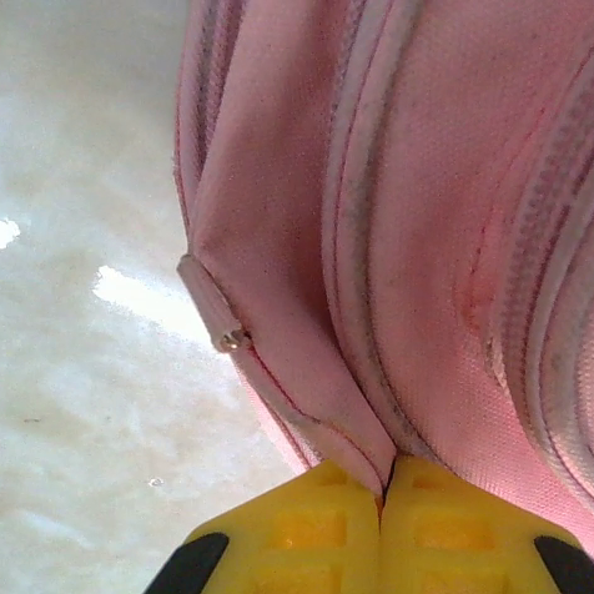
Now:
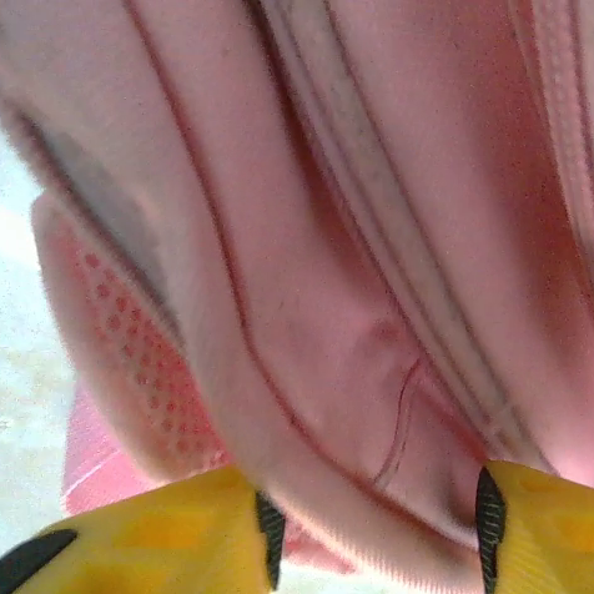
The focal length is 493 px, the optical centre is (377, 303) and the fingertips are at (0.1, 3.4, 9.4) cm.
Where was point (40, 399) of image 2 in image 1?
[183, 461]
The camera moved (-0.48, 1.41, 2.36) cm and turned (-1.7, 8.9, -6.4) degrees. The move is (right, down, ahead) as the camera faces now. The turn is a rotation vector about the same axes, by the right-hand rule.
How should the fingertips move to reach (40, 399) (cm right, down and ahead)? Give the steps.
In image 1: (183, 461)
Lens distortion: small
Without the rotation = (183, 461) rotated by (1.7, -8.9, 6.4) degrees = (73, 428)
Shift in x = 73 - 40 = 33 px
Pixels from centre = 73 - 377 = -304 px
Depth = (focal length · move right - pixels from centre · move ahead) / shift = (493 · (-0.48) - (-304) · 2.36) / 33 = (-236.64 - (-717.44)) / 33 = 480.8 / 33 = 14.6 cm
Right of the camera ≈ -10.2 cm
Down from the camera ≈ 2.9 cm
From the fingertips = (right, down, depth) - fingertips = (-10.2, 2.9, 14.6) - (0.1, 3.4, 9.4) = (-10.3, -0.5, 5.2) cm
Between the fingers? no
